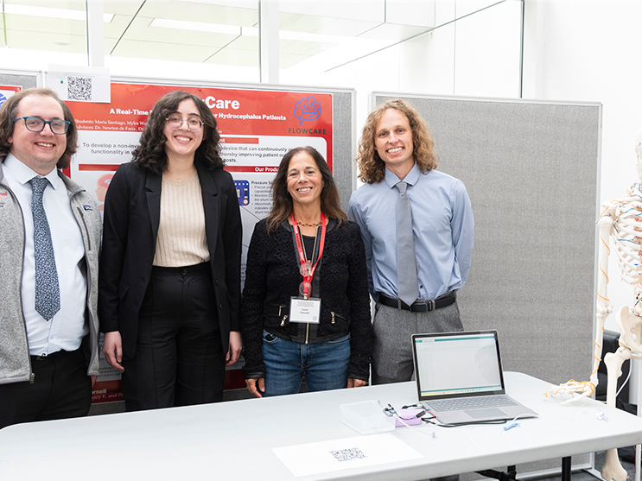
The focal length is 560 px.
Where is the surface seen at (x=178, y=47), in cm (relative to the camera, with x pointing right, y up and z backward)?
(-95, 128, -372)

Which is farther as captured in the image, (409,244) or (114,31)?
(114,31)

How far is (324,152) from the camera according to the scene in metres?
2.74

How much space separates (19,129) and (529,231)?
7.85 feet

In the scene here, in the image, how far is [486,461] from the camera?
149 cm

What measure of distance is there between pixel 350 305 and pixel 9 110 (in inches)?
56.0

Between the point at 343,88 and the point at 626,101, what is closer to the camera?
the point at 343,88

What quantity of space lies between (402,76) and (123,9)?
89.9 inches

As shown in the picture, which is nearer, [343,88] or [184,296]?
[184,296]

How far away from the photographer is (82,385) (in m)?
2.00

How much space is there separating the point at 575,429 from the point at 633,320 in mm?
650

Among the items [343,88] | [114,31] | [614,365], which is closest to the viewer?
[614,365]

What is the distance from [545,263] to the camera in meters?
2.99

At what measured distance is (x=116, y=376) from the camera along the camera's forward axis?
2495mm

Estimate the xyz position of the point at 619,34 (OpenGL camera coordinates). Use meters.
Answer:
(1.99, 1.38, -3.73)

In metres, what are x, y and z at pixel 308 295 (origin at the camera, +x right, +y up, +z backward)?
(-0.05, -0.21, -2.16)

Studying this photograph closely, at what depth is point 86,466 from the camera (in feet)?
4.60

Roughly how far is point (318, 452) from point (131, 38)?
3.04 m

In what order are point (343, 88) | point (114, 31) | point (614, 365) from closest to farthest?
1. point (614, 365)
2. point (343, 88)
3. point (114, 31)

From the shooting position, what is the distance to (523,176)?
2938mm

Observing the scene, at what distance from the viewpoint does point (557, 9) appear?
4.23m

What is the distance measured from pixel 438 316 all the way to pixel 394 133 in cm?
78

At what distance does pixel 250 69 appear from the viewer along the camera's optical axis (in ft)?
12.7
